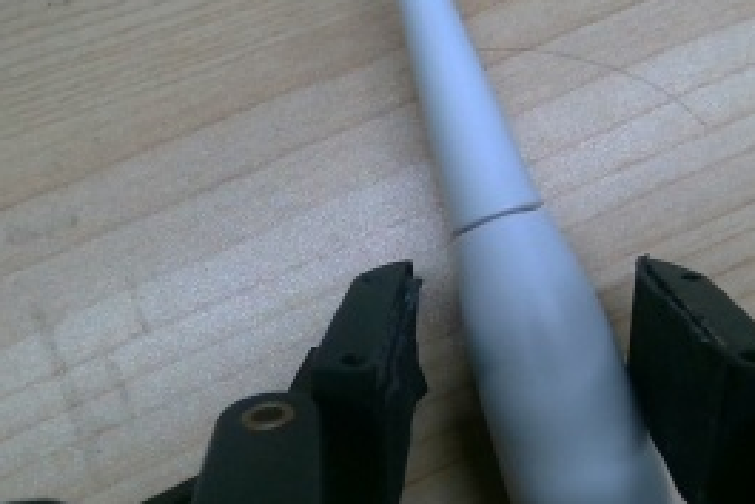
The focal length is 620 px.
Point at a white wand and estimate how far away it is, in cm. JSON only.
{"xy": [528, 348], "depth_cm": 9.2}
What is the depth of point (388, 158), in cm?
11.4
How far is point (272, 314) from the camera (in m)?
0.11
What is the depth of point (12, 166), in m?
0.11
